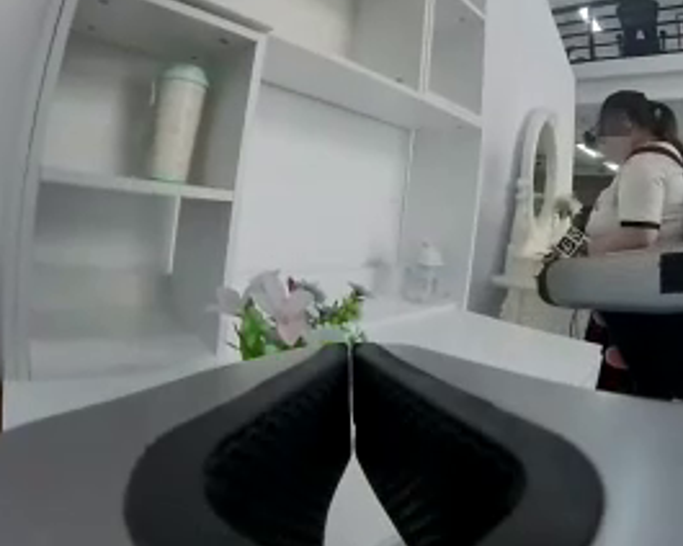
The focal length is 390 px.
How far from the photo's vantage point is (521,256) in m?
1.626

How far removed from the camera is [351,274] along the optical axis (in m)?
1.066

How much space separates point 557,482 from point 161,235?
2.448 feet

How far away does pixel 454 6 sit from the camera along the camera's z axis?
83.2 centimetres

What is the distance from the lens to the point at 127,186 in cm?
44.0

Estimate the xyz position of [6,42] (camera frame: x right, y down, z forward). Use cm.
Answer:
(-53.9, -32.0, 42.7)

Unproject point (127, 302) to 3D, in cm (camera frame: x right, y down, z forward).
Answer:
(-38.8, 6.9, 68.5)

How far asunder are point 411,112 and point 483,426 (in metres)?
0.921

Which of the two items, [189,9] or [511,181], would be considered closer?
[189,9]

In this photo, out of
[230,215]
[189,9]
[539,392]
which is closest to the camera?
[539,392]

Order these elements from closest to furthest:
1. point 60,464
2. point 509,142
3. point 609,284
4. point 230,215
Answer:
point 60,464, point 609,284, point 230,215, point 509,142

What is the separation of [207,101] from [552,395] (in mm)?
631

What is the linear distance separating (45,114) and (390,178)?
2.926ft

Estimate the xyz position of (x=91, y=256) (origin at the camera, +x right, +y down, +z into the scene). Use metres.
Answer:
(-0.432, -0.009, 0.624)

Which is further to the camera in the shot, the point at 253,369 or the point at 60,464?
the point at 253,369

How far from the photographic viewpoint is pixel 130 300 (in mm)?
687

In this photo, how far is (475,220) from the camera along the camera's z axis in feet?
3.312

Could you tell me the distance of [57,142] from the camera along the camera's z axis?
539 mm

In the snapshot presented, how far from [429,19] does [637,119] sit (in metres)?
0.667

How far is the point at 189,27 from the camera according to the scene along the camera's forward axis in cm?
44.9

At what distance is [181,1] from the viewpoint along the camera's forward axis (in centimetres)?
40.2

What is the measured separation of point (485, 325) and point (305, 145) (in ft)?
2.035

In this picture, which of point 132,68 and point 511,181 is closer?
point 132,68
